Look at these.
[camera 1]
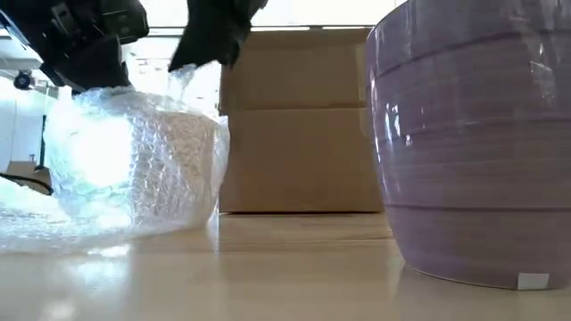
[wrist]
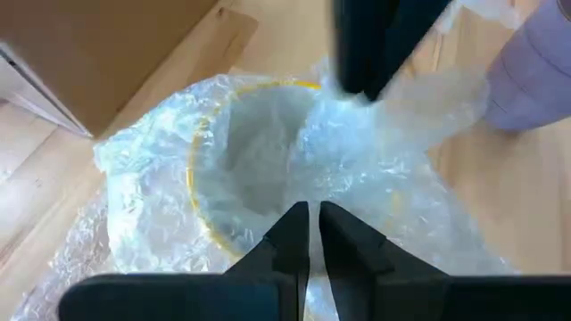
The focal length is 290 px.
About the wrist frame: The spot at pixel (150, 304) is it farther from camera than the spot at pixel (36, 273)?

No.

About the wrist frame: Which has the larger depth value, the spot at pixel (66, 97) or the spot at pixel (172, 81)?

The spot at pixel (172, 81).

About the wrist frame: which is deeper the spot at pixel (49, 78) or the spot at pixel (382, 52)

The spot at pixel (49, 78).

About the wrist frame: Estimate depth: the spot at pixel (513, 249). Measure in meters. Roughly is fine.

0.23 m.

